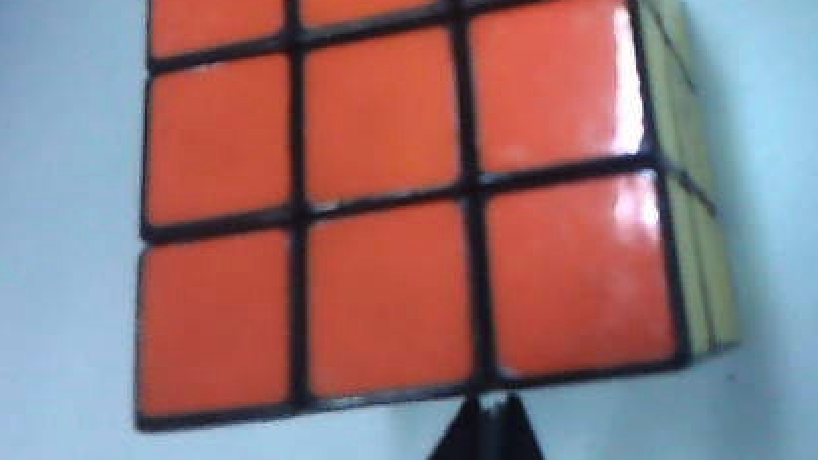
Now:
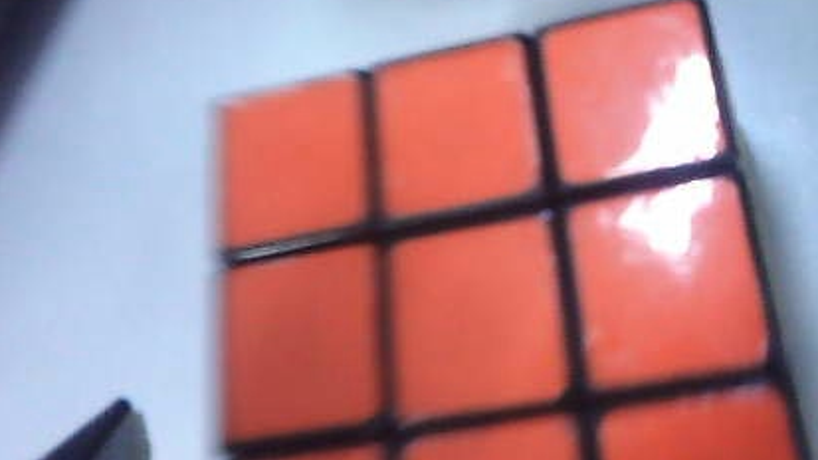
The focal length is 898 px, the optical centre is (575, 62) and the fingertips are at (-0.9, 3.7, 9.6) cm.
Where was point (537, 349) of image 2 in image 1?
[435, 144]
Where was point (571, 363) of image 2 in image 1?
[465, 156]
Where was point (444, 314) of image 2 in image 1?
[352, 115]
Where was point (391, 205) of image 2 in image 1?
[306, 18]
